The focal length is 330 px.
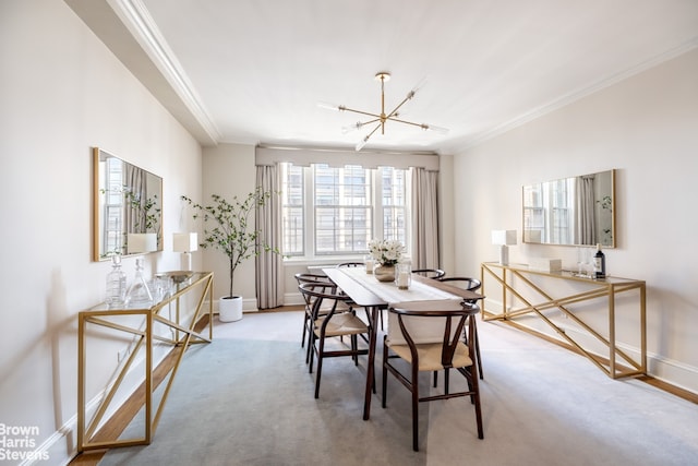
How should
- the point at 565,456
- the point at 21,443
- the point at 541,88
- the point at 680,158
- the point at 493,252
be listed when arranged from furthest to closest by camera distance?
the point at 493,252 → the point at 541,88 → the point at 680,158 → the point at 565,456 → the point at 21,443

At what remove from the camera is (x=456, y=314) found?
1912mm

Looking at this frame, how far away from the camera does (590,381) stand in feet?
8.90

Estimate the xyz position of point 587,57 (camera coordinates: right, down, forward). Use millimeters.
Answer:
(1956, -1441, 2711)

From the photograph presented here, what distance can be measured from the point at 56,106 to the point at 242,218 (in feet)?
10.8

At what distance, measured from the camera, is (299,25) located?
2301 mm

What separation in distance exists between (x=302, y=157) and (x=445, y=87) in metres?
2.72

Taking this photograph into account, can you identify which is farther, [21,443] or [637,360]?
[637,360]

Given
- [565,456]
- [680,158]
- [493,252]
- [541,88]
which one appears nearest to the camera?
[565,456]

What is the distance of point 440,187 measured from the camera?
232 inches

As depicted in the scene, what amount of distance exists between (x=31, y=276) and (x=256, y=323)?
3014mm

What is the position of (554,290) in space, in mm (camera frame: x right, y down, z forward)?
(2343, 659, 3764)

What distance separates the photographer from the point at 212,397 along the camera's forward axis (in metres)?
2.48

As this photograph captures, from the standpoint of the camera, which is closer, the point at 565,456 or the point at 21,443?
the point at 21,443

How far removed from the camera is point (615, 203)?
3092 millimetres

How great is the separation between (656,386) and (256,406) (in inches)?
122

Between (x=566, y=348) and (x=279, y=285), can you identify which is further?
(x=279, y=285)

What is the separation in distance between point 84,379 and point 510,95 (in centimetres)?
428

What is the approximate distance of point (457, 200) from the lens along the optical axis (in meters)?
5.79

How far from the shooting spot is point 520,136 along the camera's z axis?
425cm

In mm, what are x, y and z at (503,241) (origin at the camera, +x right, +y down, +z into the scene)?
(1935, 109, 4141)

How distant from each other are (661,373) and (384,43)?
3.50 metres

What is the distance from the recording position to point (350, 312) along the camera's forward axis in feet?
10.4
